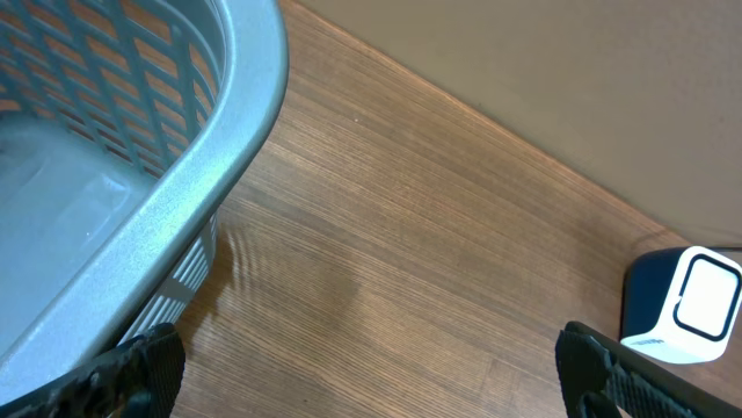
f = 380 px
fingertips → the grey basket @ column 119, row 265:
0.065 meters
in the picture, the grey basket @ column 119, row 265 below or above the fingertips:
above
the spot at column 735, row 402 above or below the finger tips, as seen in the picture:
below
